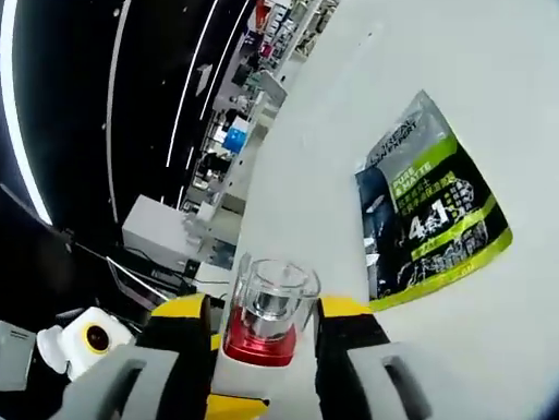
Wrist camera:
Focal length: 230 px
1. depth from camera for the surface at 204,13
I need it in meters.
2.895
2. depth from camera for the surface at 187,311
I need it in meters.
0.082
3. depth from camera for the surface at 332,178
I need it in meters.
0.302
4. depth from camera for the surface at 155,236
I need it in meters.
4.023
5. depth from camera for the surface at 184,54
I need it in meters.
3.254
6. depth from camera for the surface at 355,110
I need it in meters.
0.294
